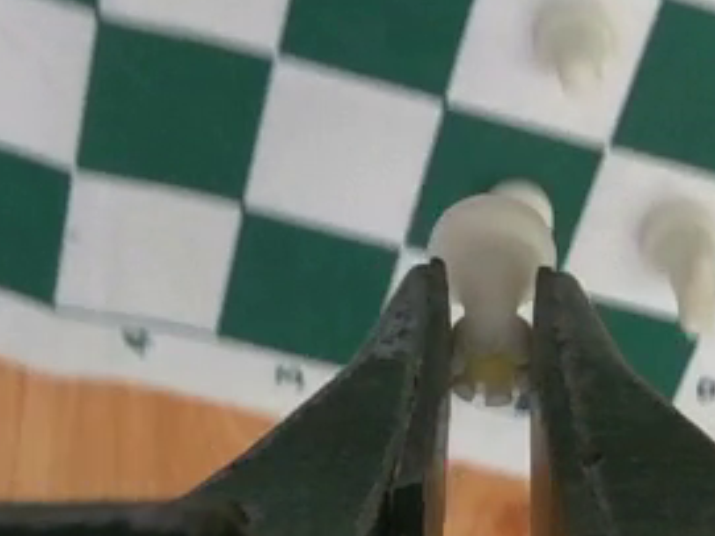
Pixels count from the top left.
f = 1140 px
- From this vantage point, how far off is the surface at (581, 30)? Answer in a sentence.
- It's roughly 22.9 cm from the lens.
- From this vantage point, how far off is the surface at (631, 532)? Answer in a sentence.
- It's roughly 7.0 cm from the lens.
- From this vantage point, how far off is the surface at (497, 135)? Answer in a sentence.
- It's roughly 24.6 cm from the lens.
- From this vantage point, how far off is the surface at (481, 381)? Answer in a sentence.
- It's roughly 14.2 cm from the lens.
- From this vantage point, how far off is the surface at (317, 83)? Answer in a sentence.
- It's roughly 24.4 cm from the lens.
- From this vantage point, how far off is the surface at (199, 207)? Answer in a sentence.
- It's roughly 26.3 cm from the lens.
